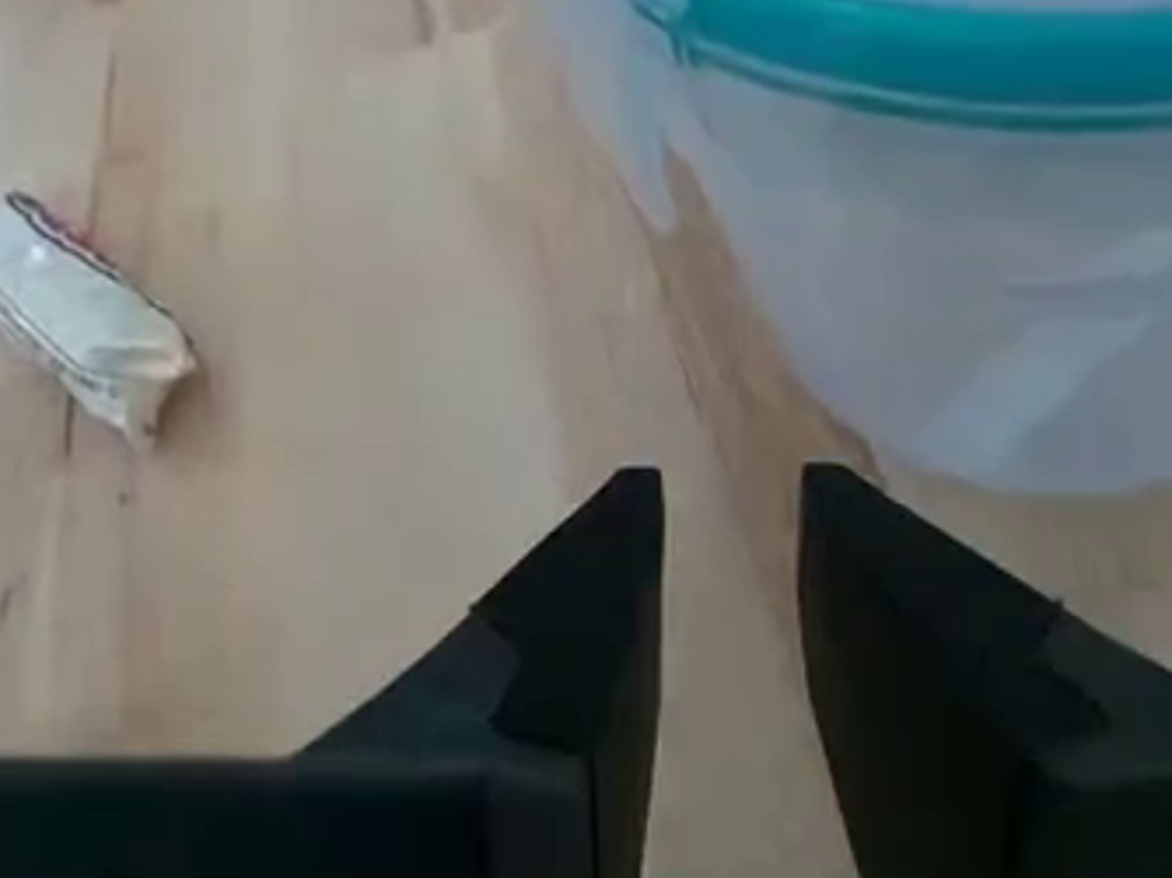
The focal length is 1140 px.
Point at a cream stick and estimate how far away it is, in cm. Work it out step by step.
Position in the image: (82, 313)
Endpoints: (44, 353), (113, 270)
Span in pixels = √((113 - 44)² + (353 - 270)²) = 108 px
Actual span ≈ 1.8 cm
Distance from the camera = focal length × actual span / span in pixels = 1140 × 1.8 / 108 = 19.0 cm
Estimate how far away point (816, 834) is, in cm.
13.3
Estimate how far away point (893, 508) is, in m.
0.095
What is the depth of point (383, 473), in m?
0.178
